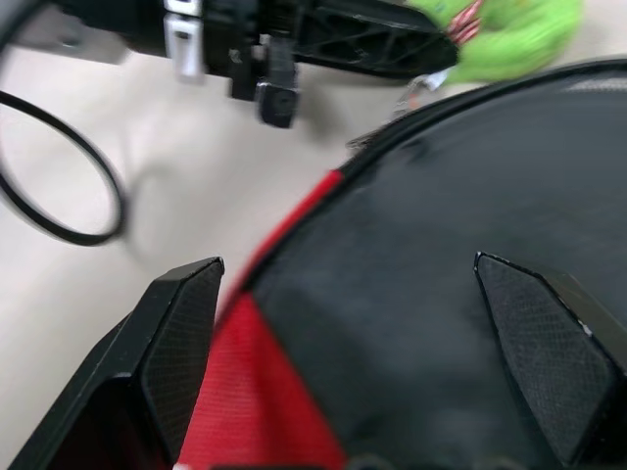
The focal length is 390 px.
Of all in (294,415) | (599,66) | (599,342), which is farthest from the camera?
(599,66)

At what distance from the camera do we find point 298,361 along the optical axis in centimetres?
10.5

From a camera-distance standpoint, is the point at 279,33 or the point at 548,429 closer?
the point at 548,429

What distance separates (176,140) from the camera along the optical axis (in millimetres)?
196

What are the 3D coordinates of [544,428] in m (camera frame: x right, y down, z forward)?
(0.046, 0.038, 0.075)

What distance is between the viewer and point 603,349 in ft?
0.201

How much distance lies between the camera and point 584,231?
0.102 meters

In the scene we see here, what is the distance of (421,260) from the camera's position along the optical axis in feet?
0.366

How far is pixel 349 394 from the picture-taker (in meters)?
0.097

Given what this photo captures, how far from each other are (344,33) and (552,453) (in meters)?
0.145

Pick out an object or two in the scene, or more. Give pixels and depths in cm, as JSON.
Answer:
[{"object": "case", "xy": [421, 245], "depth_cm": 11.4}]

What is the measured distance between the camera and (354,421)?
0.094 meters

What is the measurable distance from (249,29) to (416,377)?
0.127 metres

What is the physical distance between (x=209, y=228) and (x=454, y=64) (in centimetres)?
12.4

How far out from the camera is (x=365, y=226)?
123mm

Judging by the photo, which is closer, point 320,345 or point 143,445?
point 143,445

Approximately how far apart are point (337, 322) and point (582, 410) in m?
0.058

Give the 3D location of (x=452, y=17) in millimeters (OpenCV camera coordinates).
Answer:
(63, -95, 167)
